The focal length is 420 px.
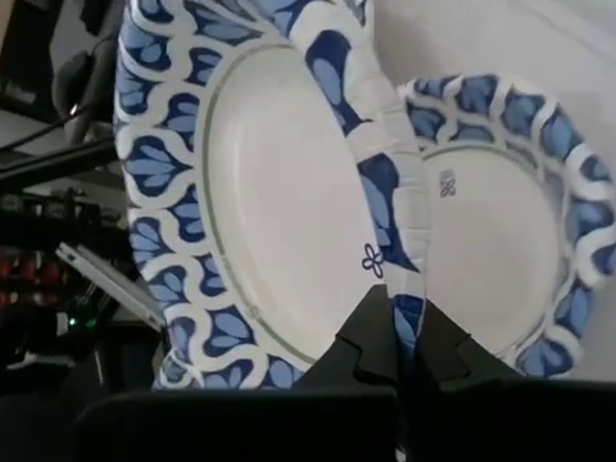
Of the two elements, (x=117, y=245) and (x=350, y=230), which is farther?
(x=117, y=245)

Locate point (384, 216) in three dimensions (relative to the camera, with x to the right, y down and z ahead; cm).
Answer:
(1.5, -0.3, 8.1)

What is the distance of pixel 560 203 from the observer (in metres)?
0.177

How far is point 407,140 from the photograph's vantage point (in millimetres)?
80

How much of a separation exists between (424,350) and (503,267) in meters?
0.161

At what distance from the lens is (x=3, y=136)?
2.263 m

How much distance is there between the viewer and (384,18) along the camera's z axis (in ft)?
1.062

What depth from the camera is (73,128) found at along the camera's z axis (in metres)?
0.715

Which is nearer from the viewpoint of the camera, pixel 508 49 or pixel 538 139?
pixel 538 139

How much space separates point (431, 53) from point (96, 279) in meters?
0.440

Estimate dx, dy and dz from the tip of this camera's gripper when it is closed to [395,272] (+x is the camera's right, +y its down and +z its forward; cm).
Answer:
(-0.3, -1.1, -2.8)

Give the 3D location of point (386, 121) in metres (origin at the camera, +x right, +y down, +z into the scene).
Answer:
(0.016, -0.022, 0.081)

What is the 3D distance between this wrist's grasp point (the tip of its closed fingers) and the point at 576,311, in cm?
9.1

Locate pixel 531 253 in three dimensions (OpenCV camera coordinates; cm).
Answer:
(11.1, 1.1, 19.6)

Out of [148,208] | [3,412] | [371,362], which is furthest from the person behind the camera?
[3,412]

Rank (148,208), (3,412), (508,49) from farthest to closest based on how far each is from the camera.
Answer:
1. (3,412)
2. (508,49)
3. (148,208)

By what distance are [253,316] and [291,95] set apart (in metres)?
0.092

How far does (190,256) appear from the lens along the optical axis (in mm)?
186

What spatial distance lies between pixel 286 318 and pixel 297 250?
2.9cm

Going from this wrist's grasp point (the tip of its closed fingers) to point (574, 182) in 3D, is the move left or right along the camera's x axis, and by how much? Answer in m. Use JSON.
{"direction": "right", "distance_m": 0.087}

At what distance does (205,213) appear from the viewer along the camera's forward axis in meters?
0.189

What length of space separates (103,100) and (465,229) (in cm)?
66.6

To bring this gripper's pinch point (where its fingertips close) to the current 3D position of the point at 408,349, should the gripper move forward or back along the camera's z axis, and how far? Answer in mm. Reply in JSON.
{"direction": "back", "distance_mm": 33}

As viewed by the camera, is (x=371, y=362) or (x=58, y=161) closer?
(x=371, y=362)

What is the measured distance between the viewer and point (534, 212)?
0.651ft

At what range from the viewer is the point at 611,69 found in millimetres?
193

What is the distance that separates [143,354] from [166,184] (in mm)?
1374
